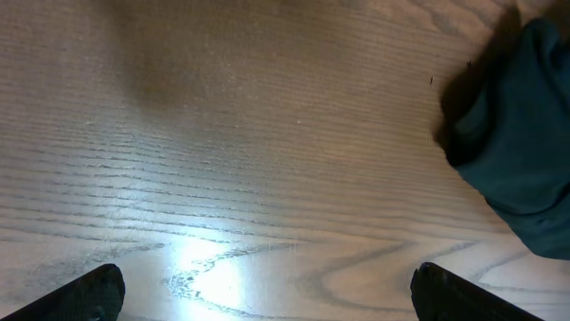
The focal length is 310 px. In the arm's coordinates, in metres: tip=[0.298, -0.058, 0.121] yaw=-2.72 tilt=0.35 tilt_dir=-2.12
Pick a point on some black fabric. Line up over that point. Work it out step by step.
Black fabric: at (507, 151)
Spot straight below the gripper: (214, 171)
Error right in the picture ≈ 0.224 m
Error up in the picture ≈ 0.013 m
Picture right, in the arm's axes = (cos(yaw), sin(yaw)) = (cos(-2.72), sin(-2.72)) = (-0.912, -0.409)
Picture up, in the arm's axes = (-sin(yaw), cos(yaw)) = (0.409, -0.912)
Move = error right · picture right + error up · picture up = 0.224 · (-0.912, -0.409) + 0.013 · (0.409, -0.912) = (-0.199, -0.103) m
New position = tip + move = (0.298, -0.058) + (-0.199, -0.103) = (0.099, -0.161) m
Distance to move = √((-0.199)² + (-0.103)²) = 0.224 m
Already lined up (within 0.02 m)? 0.224 ≥ 0.02, so no
